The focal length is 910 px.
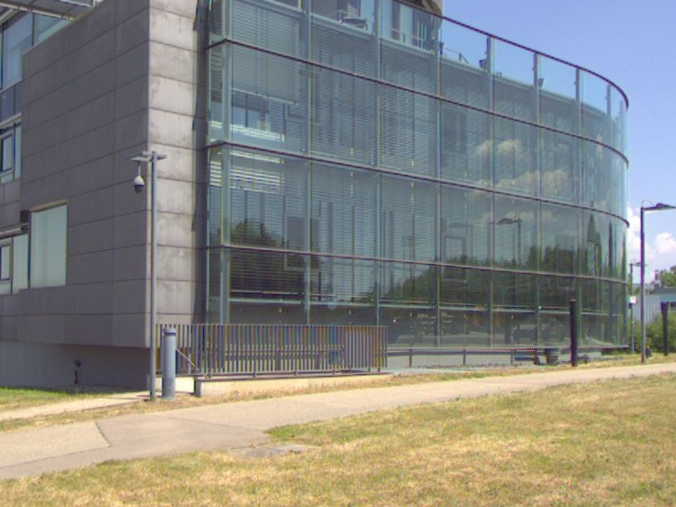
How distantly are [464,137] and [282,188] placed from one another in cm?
793

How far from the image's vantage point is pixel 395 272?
24.8 m

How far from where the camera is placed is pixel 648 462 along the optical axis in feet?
31.4

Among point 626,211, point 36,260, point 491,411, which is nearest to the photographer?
point 491,411

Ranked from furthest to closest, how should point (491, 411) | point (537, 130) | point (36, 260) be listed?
point (537, 130) → point (36, 260) → point (491, 411)

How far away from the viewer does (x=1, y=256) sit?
2921 cm

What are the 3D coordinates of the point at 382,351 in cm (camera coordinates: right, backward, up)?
(96, -2082, -211)

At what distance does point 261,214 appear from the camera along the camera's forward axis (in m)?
21.4

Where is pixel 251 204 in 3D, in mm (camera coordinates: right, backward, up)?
(-1936, -20463, 1058)

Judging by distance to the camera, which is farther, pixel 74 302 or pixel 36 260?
pixel 36 260

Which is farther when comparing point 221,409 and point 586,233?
point 586,233

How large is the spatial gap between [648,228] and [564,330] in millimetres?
4150

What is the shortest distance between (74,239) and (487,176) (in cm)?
1283

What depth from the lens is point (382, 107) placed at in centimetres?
2345

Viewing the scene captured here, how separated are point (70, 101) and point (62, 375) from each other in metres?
7.39

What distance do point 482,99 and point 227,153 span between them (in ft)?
33.5

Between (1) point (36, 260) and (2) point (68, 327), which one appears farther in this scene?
(1) point (36, 260)

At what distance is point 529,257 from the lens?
28.8 meters

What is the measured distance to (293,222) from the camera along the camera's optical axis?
21.7 m

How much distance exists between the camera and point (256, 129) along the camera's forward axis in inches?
841

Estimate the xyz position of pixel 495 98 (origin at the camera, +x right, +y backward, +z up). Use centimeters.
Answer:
(432, -2741, 421)

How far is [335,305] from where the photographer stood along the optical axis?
2313 centimetres

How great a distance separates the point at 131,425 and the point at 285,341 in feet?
29.1
